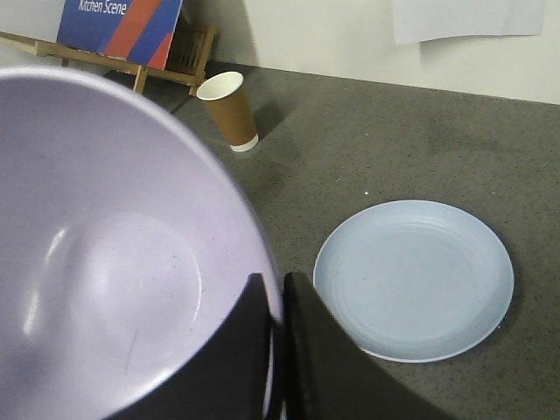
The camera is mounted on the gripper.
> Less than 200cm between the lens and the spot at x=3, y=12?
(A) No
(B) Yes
(B) Yes
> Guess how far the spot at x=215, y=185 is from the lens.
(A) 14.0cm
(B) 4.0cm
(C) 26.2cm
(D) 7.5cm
(A) 14.0cm
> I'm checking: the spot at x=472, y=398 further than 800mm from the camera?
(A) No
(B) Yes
(A) No
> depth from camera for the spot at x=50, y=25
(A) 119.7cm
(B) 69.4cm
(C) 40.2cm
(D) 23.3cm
(A) 119.7cm
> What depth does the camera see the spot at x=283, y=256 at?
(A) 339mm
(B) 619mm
(B) 619mm
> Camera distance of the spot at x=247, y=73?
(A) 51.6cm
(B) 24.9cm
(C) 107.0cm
(C) 107.0cm
